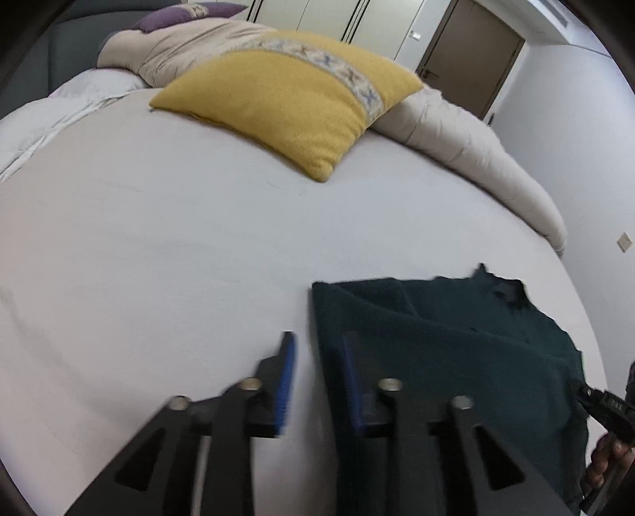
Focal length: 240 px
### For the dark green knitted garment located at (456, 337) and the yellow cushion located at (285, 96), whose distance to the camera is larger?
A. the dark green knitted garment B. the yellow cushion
B

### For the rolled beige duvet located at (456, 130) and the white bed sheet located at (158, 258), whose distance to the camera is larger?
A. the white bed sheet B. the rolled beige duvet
B

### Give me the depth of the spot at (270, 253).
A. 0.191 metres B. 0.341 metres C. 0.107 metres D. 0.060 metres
A

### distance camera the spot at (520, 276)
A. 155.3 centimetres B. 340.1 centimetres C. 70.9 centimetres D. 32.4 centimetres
D

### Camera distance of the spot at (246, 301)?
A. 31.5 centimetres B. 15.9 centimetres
B

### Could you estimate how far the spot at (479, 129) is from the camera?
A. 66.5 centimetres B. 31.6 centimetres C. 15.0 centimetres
A

